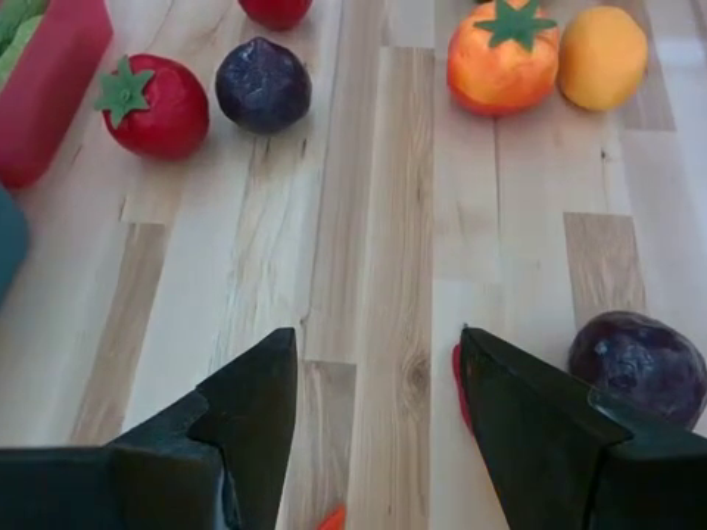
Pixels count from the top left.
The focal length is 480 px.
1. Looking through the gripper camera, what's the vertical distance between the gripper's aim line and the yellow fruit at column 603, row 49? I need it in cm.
8.7 up
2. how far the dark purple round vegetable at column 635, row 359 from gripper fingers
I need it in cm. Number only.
18.1
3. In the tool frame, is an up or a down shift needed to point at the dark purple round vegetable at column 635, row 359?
down
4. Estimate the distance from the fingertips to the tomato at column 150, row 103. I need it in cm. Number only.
24.9
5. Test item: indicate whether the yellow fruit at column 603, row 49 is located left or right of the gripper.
right
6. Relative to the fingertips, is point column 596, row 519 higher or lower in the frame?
lower
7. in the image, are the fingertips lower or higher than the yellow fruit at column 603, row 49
lower
